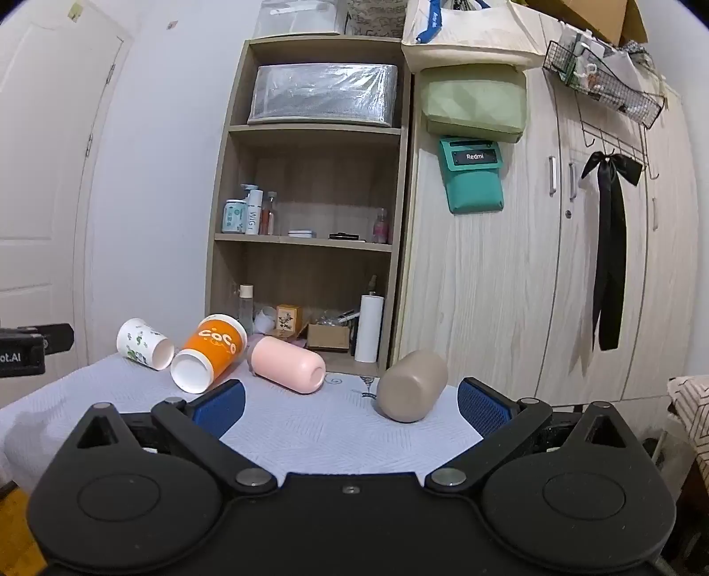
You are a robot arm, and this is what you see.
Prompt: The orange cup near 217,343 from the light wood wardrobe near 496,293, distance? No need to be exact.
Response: 60 centimetres.

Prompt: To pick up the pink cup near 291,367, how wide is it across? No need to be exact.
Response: 6 centimetres.

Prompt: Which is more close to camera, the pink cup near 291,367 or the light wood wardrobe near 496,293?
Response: The pink cup.

